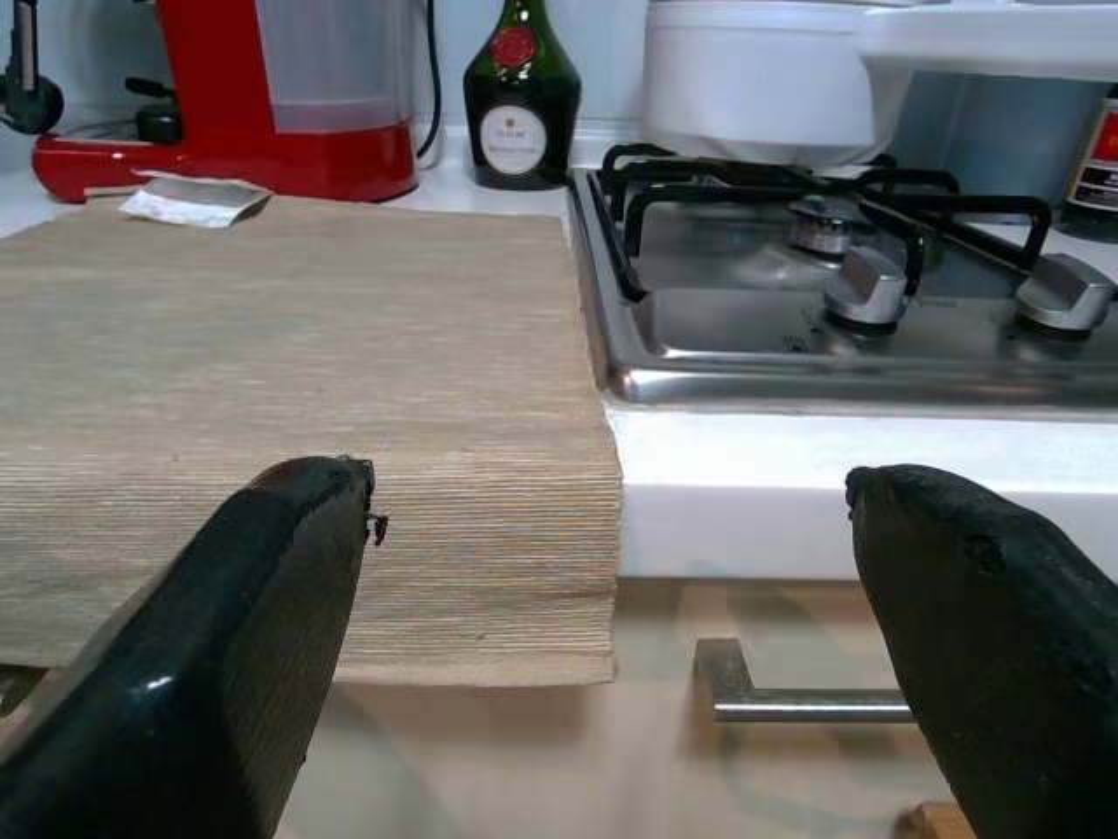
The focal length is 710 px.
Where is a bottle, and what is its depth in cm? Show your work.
Position in the image: (521, 83)
Edges: (465, 95), (580, 95)
Span in pixels = 580 − 465 = 115 px
True span ≈ 9.7 cm
Distance = focal length × true span / span in pixels = 710 × 9.7 / 115 = 59.9 cm
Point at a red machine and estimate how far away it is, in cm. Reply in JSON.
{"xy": [289, 97], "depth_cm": 47.7}
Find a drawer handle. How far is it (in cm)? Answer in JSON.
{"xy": [739, 700], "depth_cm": 24.0}
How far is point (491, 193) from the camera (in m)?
0.598
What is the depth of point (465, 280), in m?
0.367
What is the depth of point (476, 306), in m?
0.331
